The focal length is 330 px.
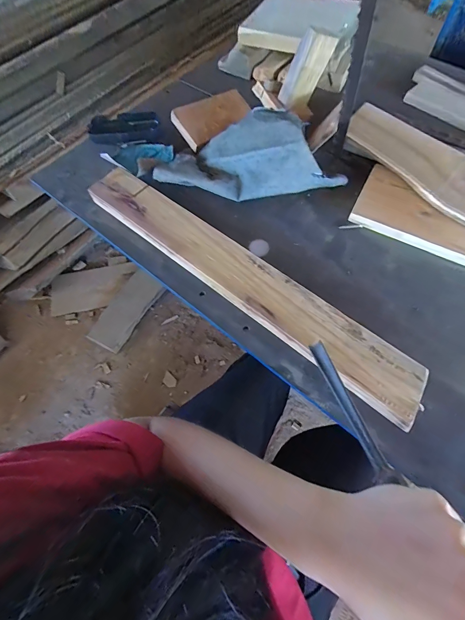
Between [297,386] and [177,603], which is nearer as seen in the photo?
[177,603]

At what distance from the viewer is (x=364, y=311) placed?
368mm

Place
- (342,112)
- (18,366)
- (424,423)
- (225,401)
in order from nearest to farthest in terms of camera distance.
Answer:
(424,423) → (342,112) → (225,401) → (18,366)

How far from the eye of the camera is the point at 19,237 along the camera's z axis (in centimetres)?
121.7

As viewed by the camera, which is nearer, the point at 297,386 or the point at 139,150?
the point at 297,386

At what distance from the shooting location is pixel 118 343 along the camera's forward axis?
115.1 cm

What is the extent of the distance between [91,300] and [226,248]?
1037mm

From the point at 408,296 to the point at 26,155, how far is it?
4.340 feet

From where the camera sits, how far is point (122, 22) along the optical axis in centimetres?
119.3

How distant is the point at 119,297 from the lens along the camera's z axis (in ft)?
3.850

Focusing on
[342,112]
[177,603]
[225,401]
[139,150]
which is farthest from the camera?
[225,401]

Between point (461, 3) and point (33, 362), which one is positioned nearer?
point (461, 3)

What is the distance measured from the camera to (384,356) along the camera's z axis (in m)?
0.330

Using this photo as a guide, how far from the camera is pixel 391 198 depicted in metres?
0.424

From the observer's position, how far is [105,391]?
1.085 m

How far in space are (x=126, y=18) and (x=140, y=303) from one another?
1.042 m

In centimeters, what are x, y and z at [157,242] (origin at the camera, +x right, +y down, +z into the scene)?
(-9.6, -8.6, 42.0)

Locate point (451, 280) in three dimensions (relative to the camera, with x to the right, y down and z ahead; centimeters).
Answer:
(26.1, -3.5, 39.1)

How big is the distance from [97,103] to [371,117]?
3.868 ft

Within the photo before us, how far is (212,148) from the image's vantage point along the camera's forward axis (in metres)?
0.471

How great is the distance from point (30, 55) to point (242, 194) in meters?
1.190

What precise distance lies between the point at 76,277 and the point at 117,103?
68.0 centimetres

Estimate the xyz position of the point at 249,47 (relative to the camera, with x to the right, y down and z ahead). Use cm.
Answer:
(3.0, -45.3, 56.6)
